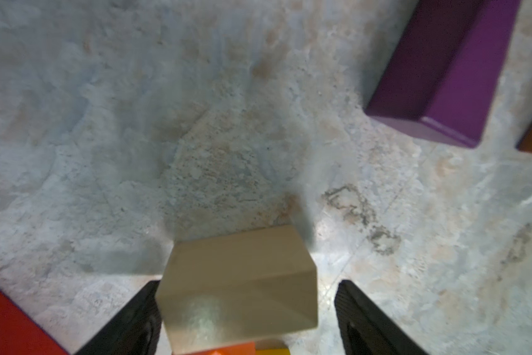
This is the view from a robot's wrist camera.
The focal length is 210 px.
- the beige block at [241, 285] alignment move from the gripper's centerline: 0.1 in left / 0.8 in up
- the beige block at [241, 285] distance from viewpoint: 3.0 in
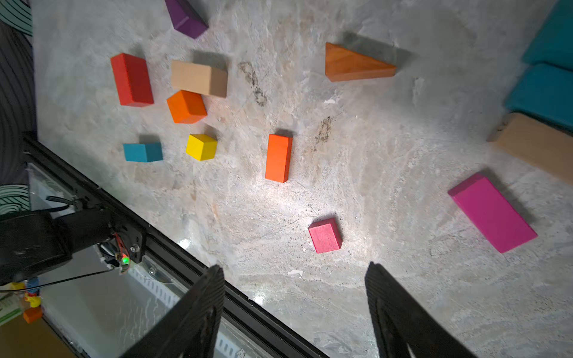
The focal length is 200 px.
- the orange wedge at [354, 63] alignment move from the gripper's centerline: 2.1 in right / 3.6 in up
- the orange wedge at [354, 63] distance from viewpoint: 7.1 in
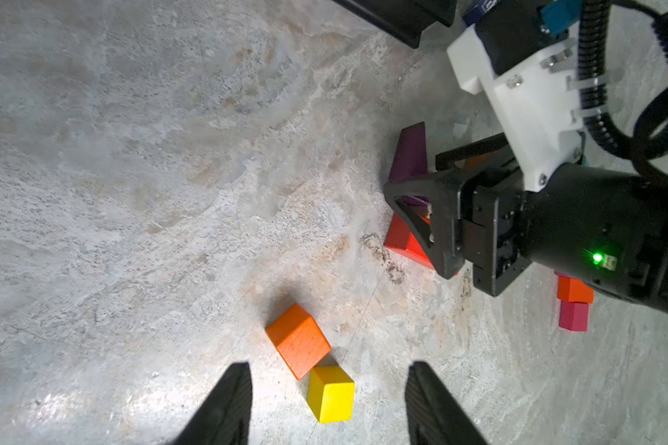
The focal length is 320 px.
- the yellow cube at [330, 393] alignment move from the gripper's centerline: 0.1 in right / 4.8 in down
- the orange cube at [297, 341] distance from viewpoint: 8.0 in
